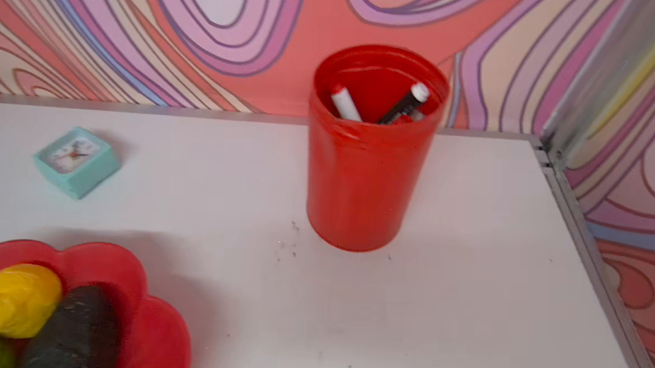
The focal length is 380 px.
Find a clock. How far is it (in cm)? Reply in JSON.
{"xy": [76, 160], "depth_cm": 39.8}
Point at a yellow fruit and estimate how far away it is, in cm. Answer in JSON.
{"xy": [20, 293], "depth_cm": 27.8}
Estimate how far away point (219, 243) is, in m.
0.381
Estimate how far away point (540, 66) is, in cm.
45.9
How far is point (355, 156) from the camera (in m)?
0.291
